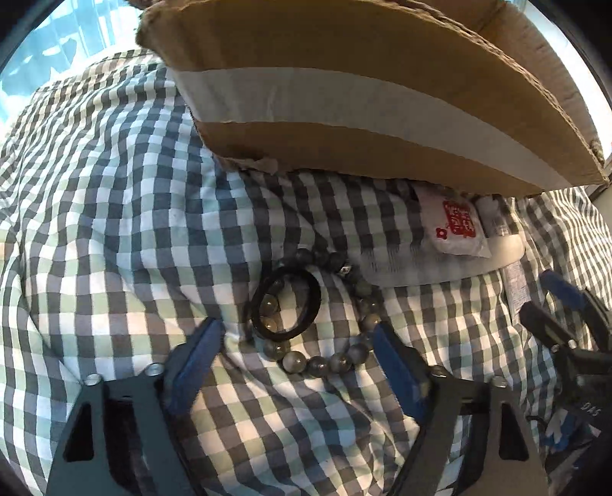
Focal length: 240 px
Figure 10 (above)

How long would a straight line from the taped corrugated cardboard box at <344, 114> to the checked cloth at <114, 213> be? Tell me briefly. Approximately 0.135 meters.
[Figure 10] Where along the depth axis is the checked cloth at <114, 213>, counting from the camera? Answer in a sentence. It's 0.109 meters away.
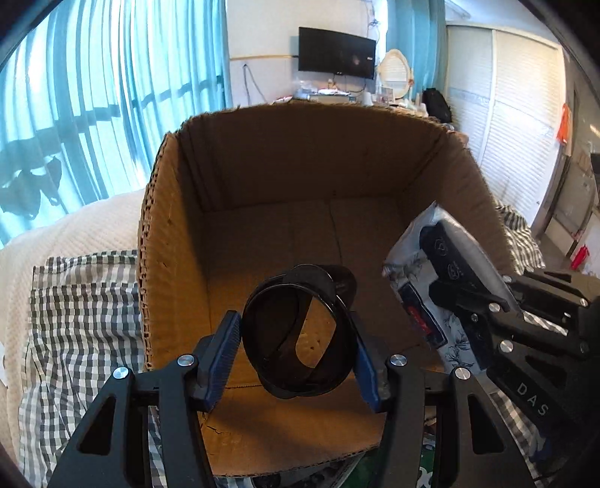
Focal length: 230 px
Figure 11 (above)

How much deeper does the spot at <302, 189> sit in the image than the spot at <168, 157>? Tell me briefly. Roughly 0.118 meters.
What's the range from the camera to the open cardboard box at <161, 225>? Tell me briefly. Somewhere near 0.130 meters.
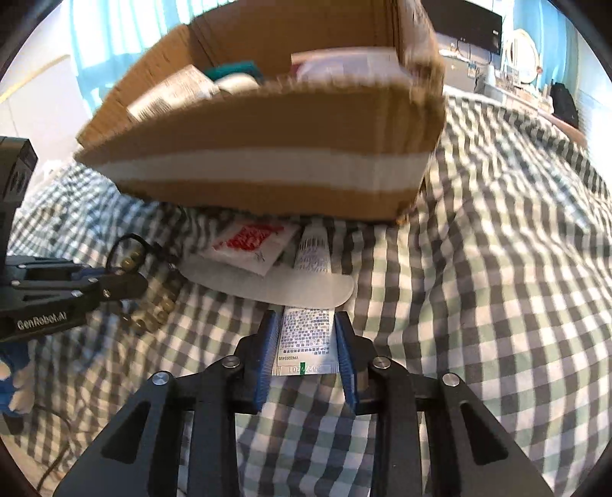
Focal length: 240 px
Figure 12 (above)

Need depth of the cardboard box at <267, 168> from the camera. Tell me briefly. About 0.119 meters.
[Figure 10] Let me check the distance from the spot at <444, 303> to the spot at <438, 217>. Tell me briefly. Straight line: 0.058 meters.
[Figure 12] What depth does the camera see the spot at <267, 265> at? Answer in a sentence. It's roughly 0.169 meters from the lens.
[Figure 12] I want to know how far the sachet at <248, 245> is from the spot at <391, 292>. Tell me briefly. Somewhere around 0.113 meters.
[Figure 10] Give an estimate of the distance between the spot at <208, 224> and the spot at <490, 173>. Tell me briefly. Looks like 0.162 meters.
